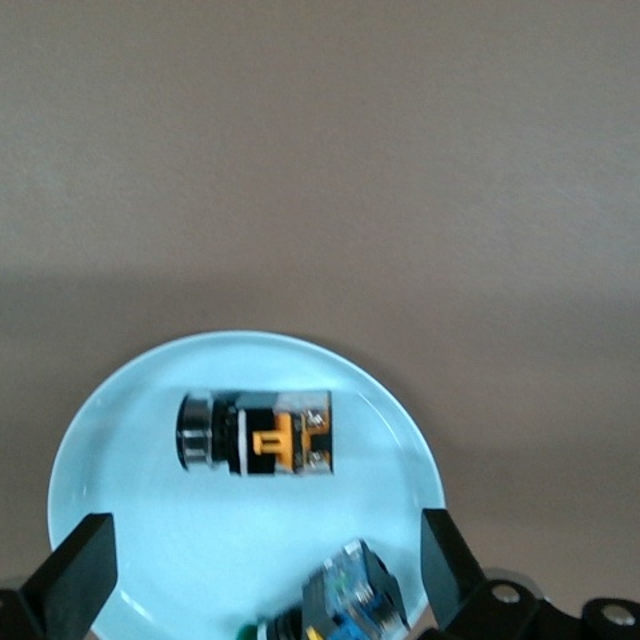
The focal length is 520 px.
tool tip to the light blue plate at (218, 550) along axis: 8.8cm
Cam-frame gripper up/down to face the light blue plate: down
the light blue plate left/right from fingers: 3.3cm to the left
